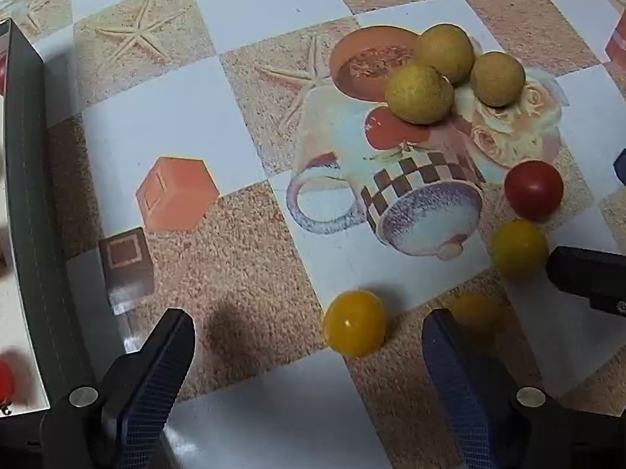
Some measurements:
The yellow cherry tomato @ (353, 322) — how wide is it in reality, in meters?
Answer:
0.019 metres
Next, the distance between the yellow cherry tomato @ (353, 322) and the red tomato @ (534, 187). I need it in meters.
Answer:
0.083 metres
